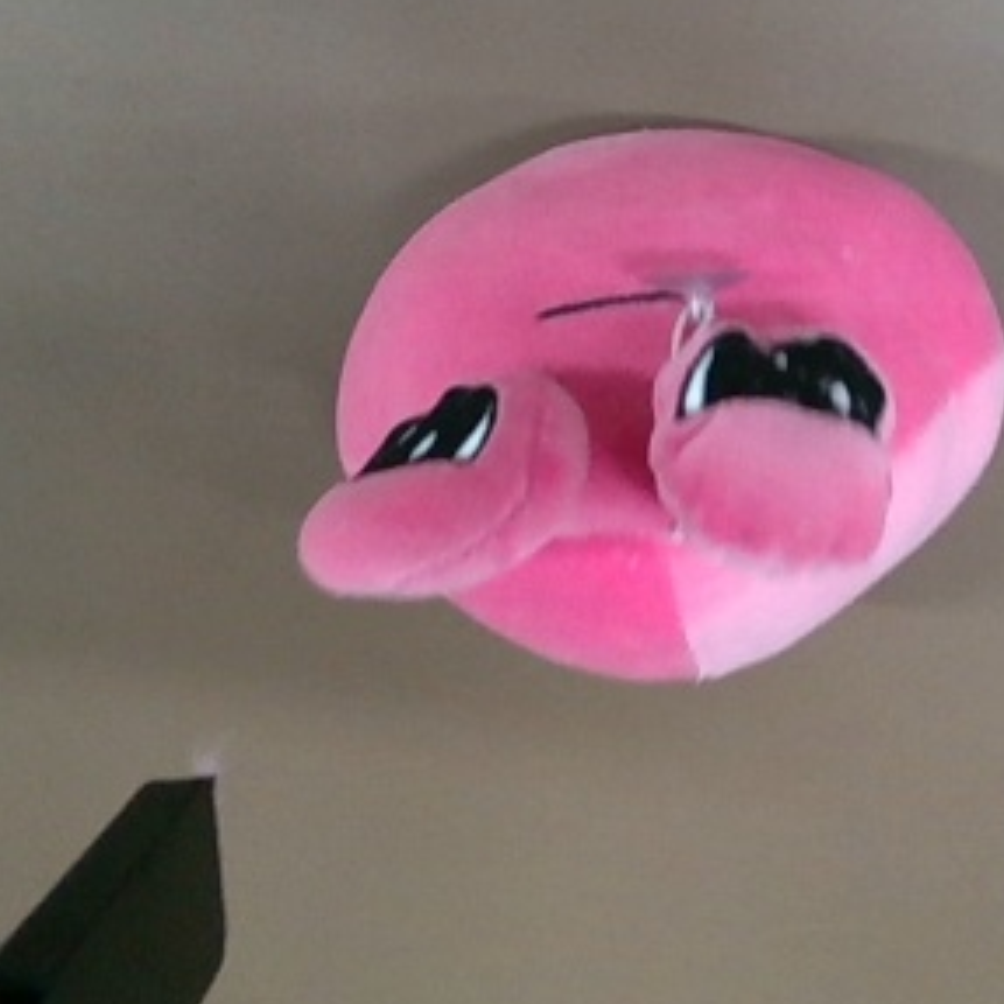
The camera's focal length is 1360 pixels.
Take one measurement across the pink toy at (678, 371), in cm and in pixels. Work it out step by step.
Physical size ≈ 14.6 cm
Opposite edges: (594, 668), (747, 133)
Apparent size = √((747 − 594)² + (668 − 133)²) = 556 px
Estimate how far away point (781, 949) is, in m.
0.524
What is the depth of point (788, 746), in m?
0.495
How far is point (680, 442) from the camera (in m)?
0.266
